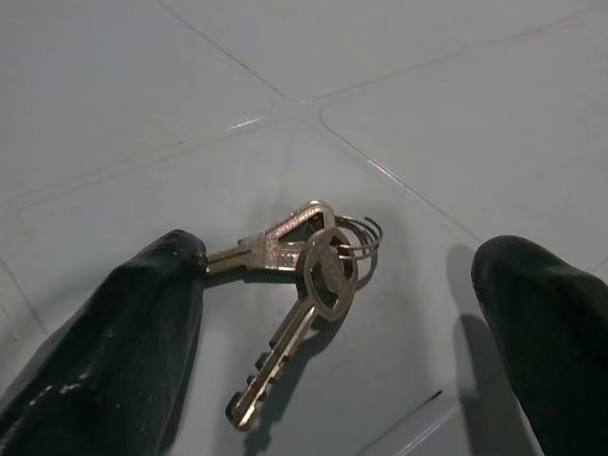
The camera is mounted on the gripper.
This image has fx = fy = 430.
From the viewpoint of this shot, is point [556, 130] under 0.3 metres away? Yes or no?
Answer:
Yes
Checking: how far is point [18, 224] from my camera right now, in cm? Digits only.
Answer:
11.2
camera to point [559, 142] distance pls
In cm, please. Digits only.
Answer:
16.0
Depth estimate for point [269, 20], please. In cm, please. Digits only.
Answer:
19.6
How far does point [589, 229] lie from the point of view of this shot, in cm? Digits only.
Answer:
13.4
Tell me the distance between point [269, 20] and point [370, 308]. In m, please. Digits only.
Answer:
0.149
